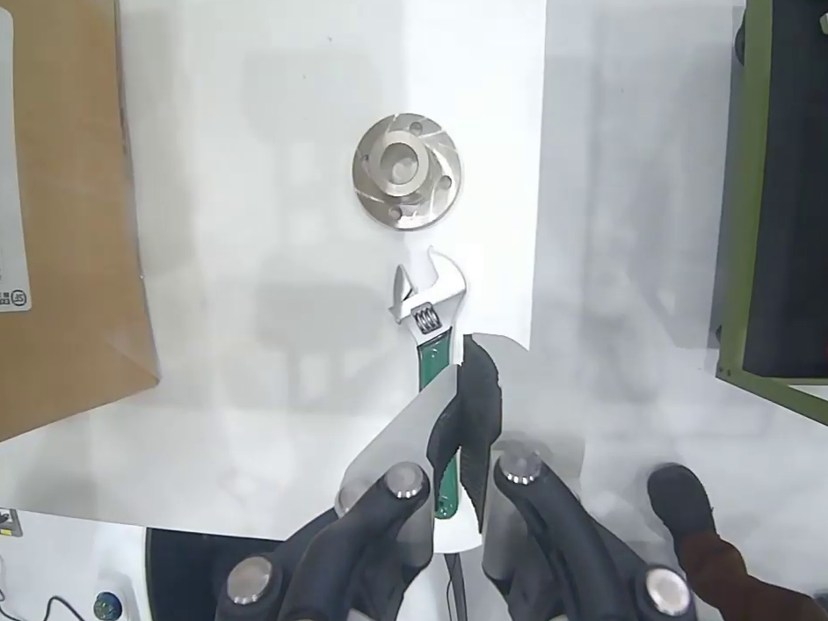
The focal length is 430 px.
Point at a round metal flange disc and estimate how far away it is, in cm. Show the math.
Pixel: (407, 163)
Edge pixels: (406, 113), (406, 230)
Size in the image = 230 - 113 = 117 px
Actual size ≈ 5.8 cm
Distance = focal length · actual size / size in the image = 430 · 5.8 / 117 = 21.3 cm
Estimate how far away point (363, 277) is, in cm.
23.5
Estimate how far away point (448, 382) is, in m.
0.123
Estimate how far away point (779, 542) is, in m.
0.861
